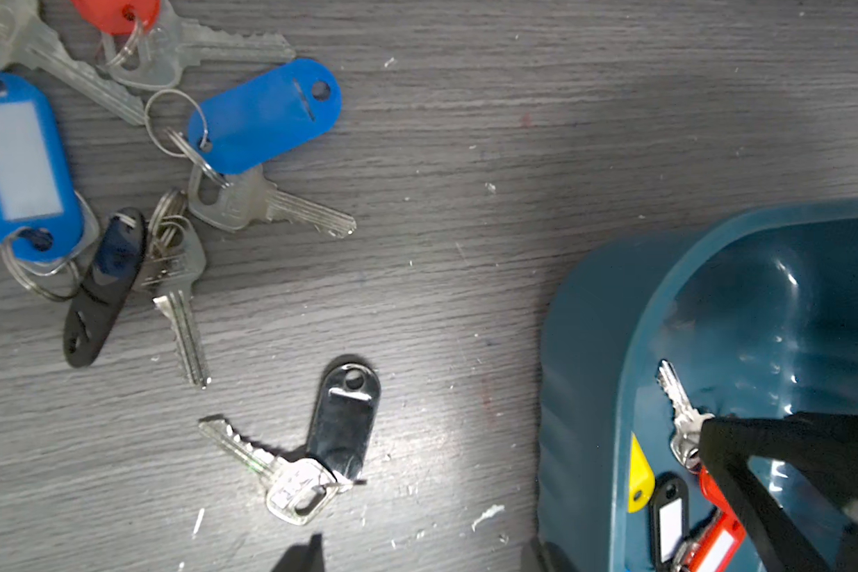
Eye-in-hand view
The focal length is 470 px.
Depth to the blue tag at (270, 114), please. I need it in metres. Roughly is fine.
roughly 0.15 m
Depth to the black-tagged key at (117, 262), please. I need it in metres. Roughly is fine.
roughly 0.13 m
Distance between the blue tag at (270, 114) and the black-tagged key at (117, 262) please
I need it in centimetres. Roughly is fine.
roughly 6 cm
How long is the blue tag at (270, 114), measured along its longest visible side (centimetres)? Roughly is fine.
roughly 4 cm
